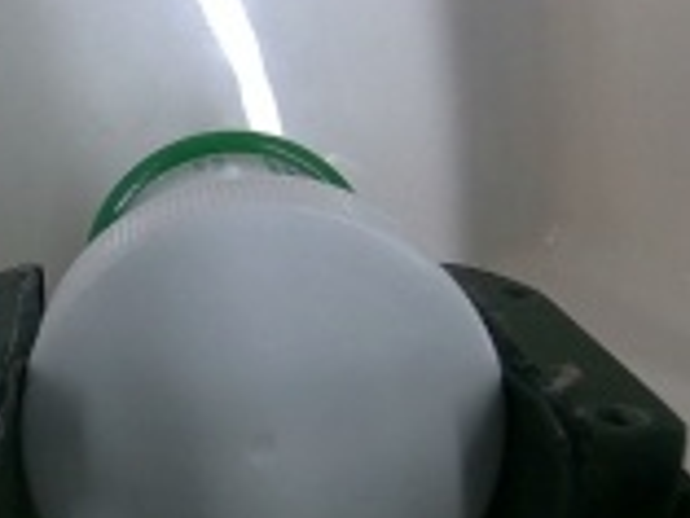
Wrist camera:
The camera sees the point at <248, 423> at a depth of 81 millimetres.
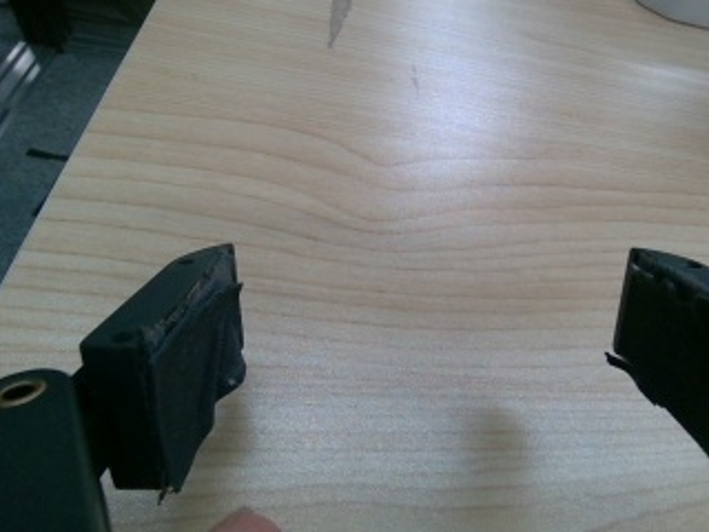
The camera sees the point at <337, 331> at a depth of 119 millimetres.
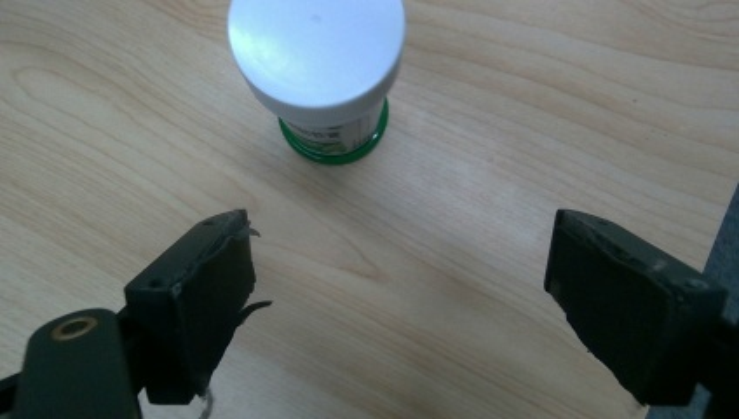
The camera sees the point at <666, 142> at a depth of 136 millimetres.
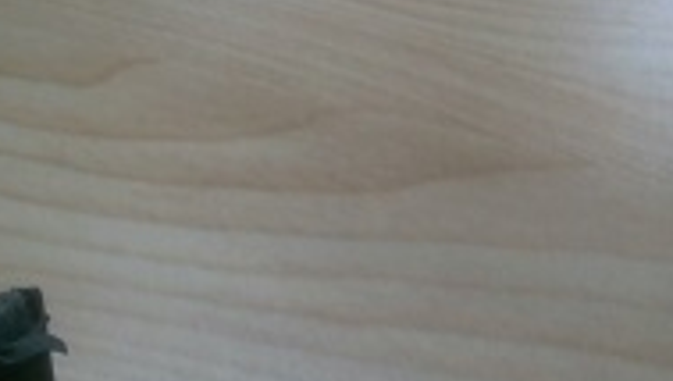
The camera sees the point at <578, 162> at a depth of 162 millimetres.
